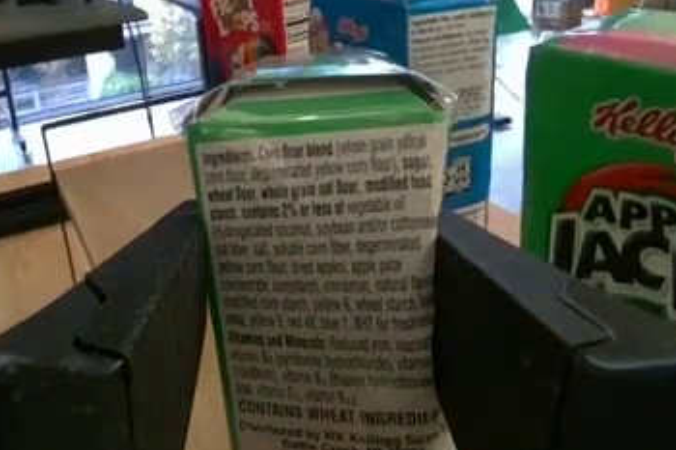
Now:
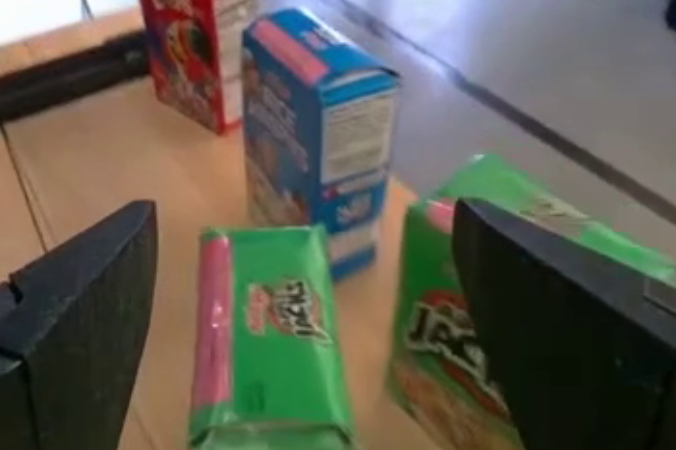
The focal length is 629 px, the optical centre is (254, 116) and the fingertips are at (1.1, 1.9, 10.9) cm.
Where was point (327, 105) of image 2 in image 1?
[412, 13]
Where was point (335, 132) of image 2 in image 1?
[422, 53]
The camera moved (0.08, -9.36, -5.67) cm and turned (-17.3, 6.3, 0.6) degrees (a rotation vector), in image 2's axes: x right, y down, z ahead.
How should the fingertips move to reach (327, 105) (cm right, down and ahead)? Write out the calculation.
Match in image 1: (412, 13)
Lens distortion: small
Corrected for the turn = (412, 13) rotated by (17.3, -6.3, -0.6) degrees = (350, -196)
Parallax in y = -196 - 105 = -301 px
Pixels from centre = -196 - 116 = -312 px
Depth = (focal length * move down - pixels from centre * move ahead) / parallax = (629 * (-9.36) - (-312) * (-5.67)) / (-301) = (-5887.44 - 1769.04) / (-301) = -7656.48 / (-301) = 25.4 cm
Right of the camera = (x - centre x) * depth / focal length = (327 - 254) * 25.4 / 629 = 2.9 cm
Down from the camera = (y - centre y) * depth / focal length = (105 - 116) * 25.4 / 629 = -0.4 cm
Offset = (right, down, depth) - fingertips = (2.9, -0.4, 25.4) - (1.1, 1.9, 10.9) = (1.8, -2.3, 14.5) cm
Between the fingers? no
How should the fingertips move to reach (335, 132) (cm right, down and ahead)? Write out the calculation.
Match in image 1: (422, 53)
Lens distortion: small
Corrected for the turn = (422, 53) rotated by (17.3, -6.3, -0.6) degrees = (358, -149)
Parallax in y = -149 - 132 = -281 px
Pixels from centre = -149 - 116 = -265 px
Depth = (focal length * move down - pixels from centre * move ahead) / parallax = (629 * (-9.36) - (-265) * (-5.67)) / (-281) = (-5887.44 - 1502.55) / (-281) = -7389.99 / (-281) = 26.3 cm
Right of the camera = (x - centre x) * depth / focal length = (335 - 254) * 26.3 / 629 = 3.4 cm
Down from the camera = (y - centre y) * depth / focal length = (132 - 116) * 26.3 / 629 = 0.7 cm
Offset = (right, down, depth) - fingertips = (3.4, 0.7, 26.3) - (1.1, 1.9, 10.9) = (2.3, -1.2, 15.4) cm
Between the fingers? no
